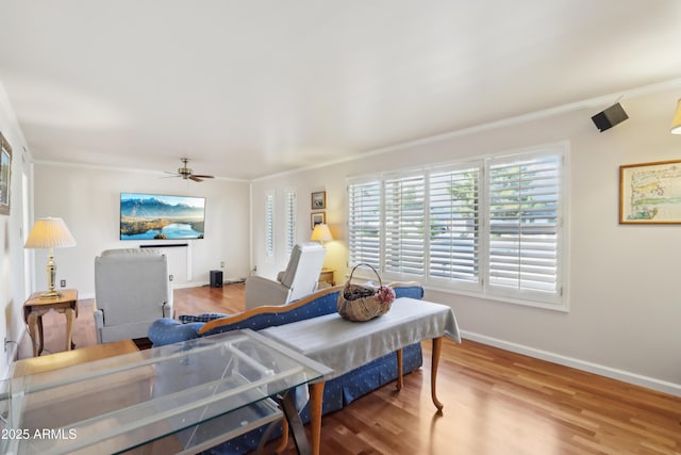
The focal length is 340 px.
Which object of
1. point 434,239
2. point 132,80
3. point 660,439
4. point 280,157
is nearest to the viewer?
point 660,439

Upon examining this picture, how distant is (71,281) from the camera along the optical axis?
5879mm

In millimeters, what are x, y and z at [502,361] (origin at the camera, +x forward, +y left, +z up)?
(3225, -1556, -1286)

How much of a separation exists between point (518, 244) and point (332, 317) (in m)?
2.24

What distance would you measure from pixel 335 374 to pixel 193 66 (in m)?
2.19

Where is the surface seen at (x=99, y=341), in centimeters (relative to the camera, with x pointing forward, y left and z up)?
(305, 219, -103)

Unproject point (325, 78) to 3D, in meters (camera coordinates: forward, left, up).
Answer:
(2.50, 0.11, 1.11)

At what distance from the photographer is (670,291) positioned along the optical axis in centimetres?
261

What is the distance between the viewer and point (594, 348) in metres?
2.98

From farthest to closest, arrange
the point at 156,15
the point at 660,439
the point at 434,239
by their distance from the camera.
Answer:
the point at 434,239, the point at 660,439, the point at 156,15

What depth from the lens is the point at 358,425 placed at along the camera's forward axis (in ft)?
7.26

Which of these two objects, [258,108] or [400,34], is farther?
[258,108]

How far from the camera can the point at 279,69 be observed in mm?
2367

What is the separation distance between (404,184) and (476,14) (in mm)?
2782

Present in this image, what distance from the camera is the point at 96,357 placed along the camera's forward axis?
2145 millimetres

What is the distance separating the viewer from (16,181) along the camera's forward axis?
142 inches

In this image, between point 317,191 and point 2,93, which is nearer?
point 2,93

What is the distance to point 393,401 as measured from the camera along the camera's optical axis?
2.52 meters

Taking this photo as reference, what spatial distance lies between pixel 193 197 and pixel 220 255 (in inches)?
55.5

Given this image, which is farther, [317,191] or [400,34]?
[317,191]

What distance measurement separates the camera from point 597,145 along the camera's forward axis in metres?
2.92

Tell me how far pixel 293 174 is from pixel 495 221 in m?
4.12

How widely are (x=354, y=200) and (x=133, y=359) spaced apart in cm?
406
